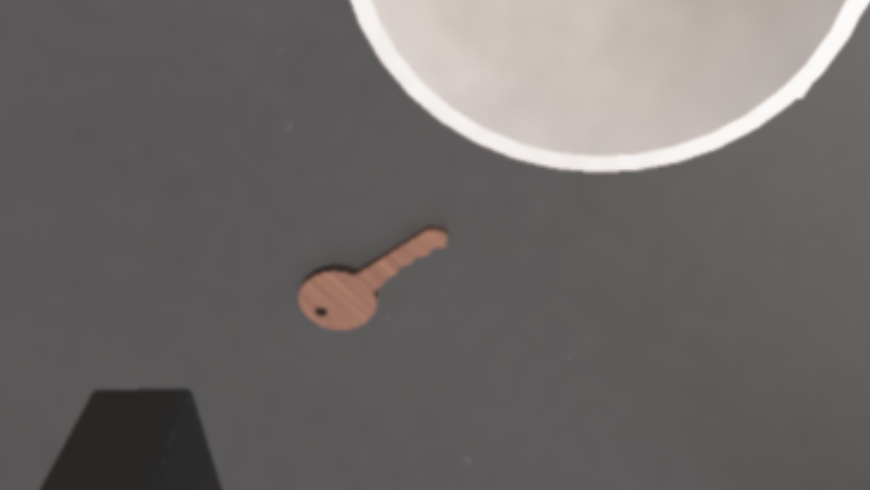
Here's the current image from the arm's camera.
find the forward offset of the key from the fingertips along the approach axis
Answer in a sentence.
The approach-axis offset between the TCP and the key is 7.0 inches.
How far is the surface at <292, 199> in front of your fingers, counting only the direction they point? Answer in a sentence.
The along-axis distance from the fingertips to the surface at <292, 199> works out to 7.2 inches.
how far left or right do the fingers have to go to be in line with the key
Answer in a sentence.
The sideways correction needed to align the end effector with the key is 2.2 inches to the left.
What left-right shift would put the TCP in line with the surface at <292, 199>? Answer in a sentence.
The lateral move that lines the hand up with the surface at <292, 199> is 2.9 inches to the left.
